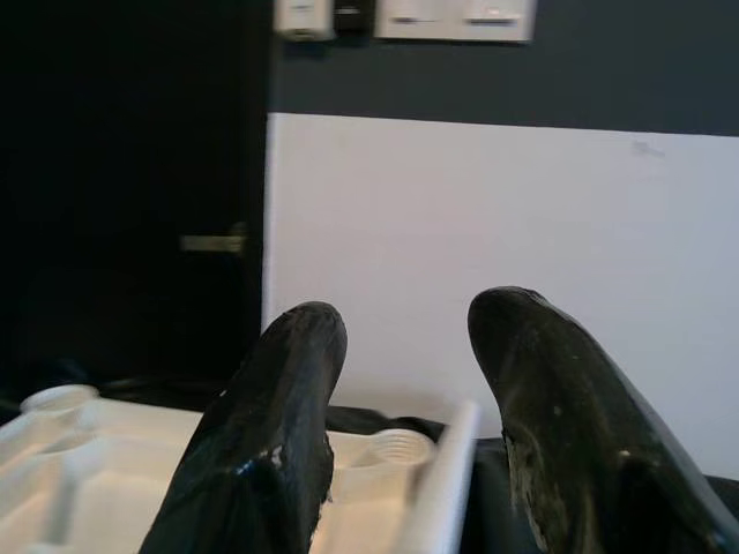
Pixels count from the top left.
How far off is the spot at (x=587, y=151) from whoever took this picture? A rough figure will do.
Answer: approximately 446 millimetres
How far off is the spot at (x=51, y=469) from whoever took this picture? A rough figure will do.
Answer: approximately 343 millimetres
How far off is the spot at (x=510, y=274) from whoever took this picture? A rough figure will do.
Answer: approximately 475 millimetres
